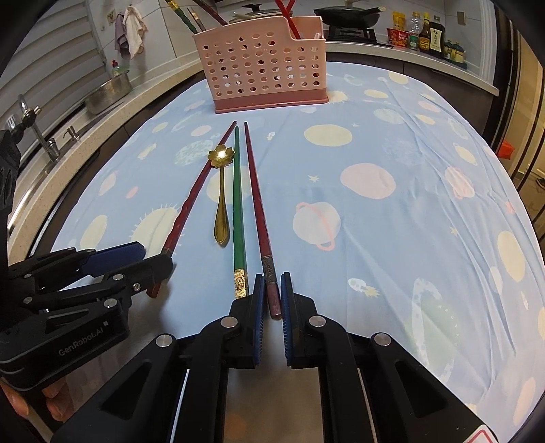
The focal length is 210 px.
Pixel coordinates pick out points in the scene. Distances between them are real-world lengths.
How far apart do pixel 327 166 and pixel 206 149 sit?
0.142 m

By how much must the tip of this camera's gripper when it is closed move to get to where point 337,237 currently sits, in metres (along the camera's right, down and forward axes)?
(0.042, -0.031, 0.010)

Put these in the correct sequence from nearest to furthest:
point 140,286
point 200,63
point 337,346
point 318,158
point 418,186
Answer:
1. point 337,346
2. point 140,286
3. point 418,186
4. point 318,158
5. point 200,63

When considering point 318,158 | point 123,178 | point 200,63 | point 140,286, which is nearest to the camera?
point 140,286

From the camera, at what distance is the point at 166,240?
15.5 cm

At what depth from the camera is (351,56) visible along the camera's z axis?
54.6cm

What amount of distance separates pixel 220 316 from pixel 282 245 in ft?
0.201

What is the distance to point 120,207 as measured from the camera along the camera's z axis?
0.652 feet

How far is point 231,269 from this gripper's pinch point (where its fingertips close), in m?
0.032

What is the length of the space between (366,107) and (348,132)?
0.302 ft

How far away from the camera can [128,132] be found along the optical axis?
0.422 meters

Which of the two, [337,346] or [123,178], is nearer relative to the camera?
[337,346]

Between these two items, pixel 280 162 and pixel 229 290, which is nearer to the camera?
pixel 229 290

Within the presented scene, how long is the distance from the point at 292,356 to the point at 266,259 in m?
0.077

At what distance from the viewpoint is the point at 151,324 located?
11.8 centimetres

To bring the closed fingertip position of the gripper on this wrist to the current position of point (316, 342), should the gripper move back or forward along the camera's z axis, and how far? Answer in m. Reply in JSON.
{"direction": "back", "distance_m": 0.061}

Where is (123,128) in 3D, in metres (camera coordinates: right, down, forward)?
(-0.389, -0.260, 0.395)

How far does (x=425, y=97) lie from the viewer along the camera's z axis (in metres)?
0.285

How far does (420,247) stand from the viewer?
0.122 meters

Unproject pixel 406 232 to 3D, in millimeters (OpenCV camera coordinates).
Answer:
(96, 3, 131)

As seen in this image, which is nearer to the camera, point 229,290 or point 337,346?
point 337,346

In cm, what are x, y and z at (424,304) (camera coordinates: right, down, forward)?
(9.3, 4.6, 10.0)

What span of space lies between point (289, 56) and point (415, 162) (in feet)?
0.696

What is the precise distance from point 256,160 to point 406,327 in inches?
7.44

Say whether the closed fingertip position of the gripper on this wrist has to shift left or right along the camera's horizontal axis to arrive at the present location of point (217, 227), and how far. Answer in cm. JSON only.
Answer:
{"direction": "left", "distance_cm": 4.3}

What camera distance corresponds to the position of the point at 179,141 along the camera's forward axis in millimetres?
259

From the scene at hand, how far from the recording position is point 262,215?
0.516 ft
